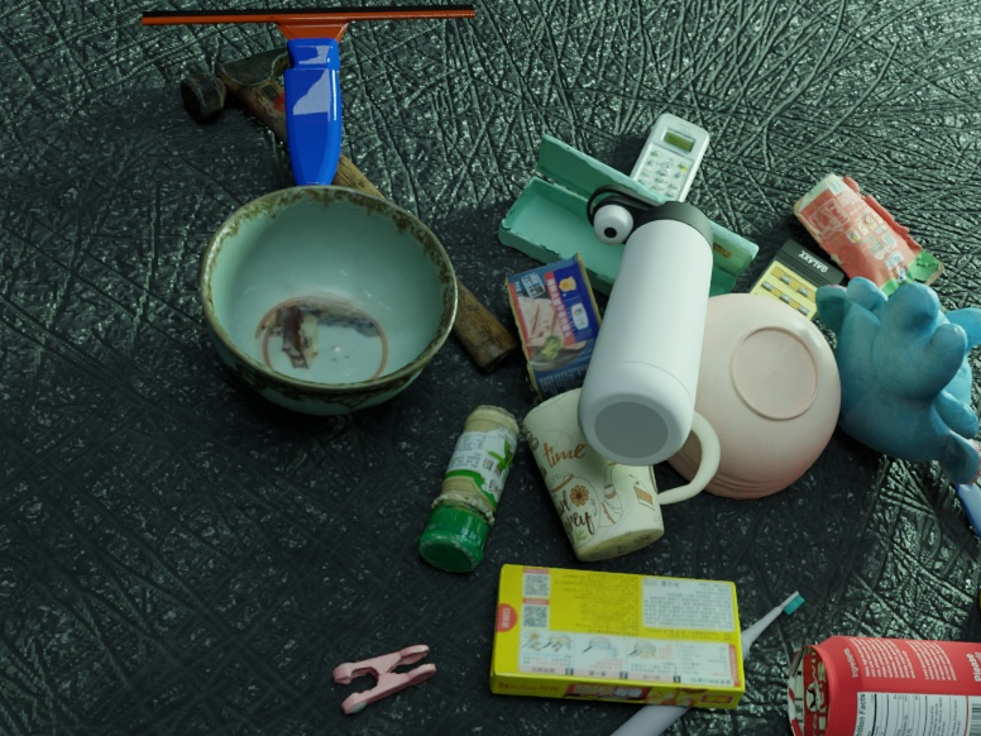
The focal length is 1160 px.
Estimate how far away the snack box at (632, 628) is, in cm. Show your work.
Edge pixels: (494, 628), (741, 647)
Real size: about 15.3 cm
Size in the image = sqrt((741 - 494)^2 + (647 - 628)^2) = 248 px
Distance from the camera = focal length * real size / size in the image = 1160 * 15.3 / 248 = 71.6 cm
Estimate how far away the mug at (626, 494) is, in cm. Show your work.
Edge pixels: (530, 450), (720, 450)
Real size: about 12.5 cm
Size in the image = 720 - 530 = 190 px
Distance from the camera = focal length * real size / size in the image = 1160 * 12.5 / 190 = 76.3 cm
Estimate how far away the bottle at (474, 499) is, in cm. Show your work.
Edge pixels: (495, 406), (444, 571)
Real size: about 11.2 cm
Size in the image = sqrt((495 - 444)^2 + (571 - 406)^2) = 173 px
Distance from the camera = focal length * real size / size in the image = 1160 * 11.2 / 173 = 75.1 cm
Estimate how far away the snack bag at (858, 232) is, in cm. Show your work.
Edge pixels: (825, 176), (932, 283)
Real size: about 13.1 cm
Size in the image = sqrt((932 - 825)^2 + (283 - 176)^2) = 151 px
Distance from the camera = focal length * real size / size in the image = 1160 * 13.1 / 151 = 100.6 cm
